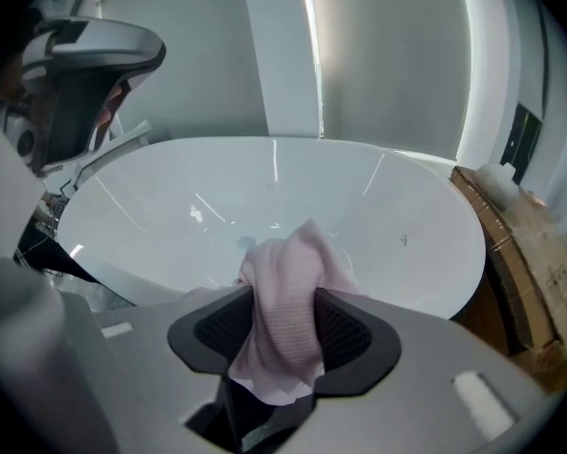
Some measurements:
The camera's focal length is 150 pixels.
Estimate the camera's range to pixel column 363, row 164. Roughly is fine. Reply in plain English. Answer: Estimated at 429 mm.
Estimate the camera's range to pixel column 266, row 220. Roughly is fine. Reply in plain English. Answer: 677 mm from the camera.
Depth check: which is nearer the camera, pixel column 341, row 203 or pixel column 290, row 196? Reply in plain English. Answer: Pixel column 341, row 203 is closer to the camera.
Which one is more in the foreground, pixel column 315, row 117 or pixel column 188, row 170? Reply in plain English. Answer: Pixel column 315, row 117, it seems.
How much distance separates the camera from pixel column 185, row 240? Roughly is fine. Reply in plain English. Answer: About 670 mm from the camera.
